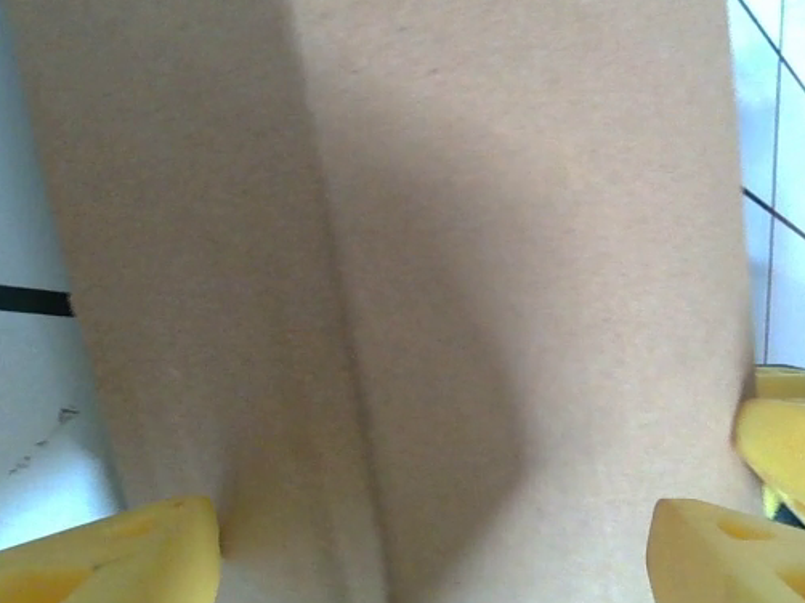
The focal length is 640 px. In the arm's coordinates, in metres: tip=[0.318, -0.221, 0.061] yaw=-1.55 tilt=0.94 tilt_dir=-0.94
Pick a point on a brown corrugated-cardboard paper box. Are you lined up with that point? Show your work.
Brown corrugated-cardboard paper box: pixel (393, 174)
Going straight down, the gripper lands at: (434, 528)
Offset right in the image ≈ -0.010 m
Offset up in the image ≈ 0.051 m
Image right, in the arm's axes = (cos(yaw), sin(yaw)) = (cos(-1.55), sin(-1.55)) = (0.021, -1.000)
Image up, in the arm's axes = (-sin(yaw), cos(yaw)) = (1.000, 0.021)
Move = offset right * image right + offset up * image up = -0.010 * (0.021, -1.000) + 0.051 * (1.000, 0.021) = (0.051, 0.011) m
Goal = tip + move = (0.318, -0.221) + (0.051, 0.011) = (0.369, -0.210) m
Length of the move = sqrt(0.051^2 + 0.011^2) = 0.052 m
Lined up (within 0.02 m)? 0.052 >= 0.02, so no
